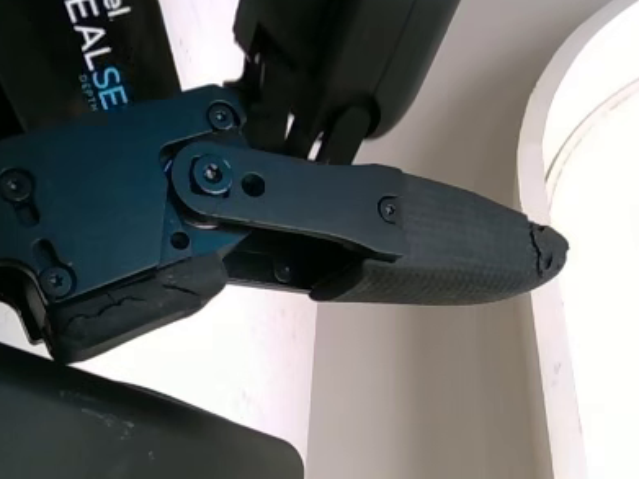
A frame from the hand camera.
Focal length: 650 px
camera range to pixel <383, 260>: 0.098m
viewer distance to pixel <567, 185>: 0.771m
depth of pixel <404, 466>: 0.661m
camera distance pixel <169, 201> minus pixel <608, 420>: -0.545m
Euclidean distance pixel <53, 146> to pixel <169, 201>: 0.017m
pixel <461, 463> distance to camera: 0.650m
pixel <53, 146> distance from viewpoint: 0.081m
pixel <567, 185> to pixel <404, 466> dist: 0.370m
